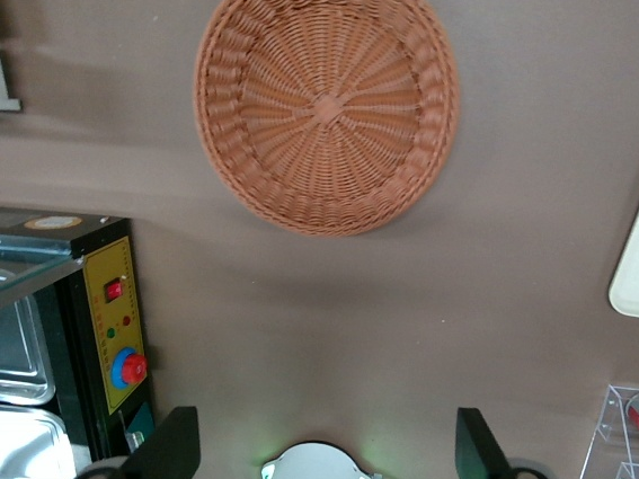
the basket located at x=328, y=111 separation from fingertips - 0.441 metres
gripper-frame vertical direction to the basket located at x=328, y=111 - up
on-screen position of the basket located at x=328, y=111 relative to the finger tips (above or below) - above
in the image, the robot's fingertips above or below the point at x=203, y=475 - above
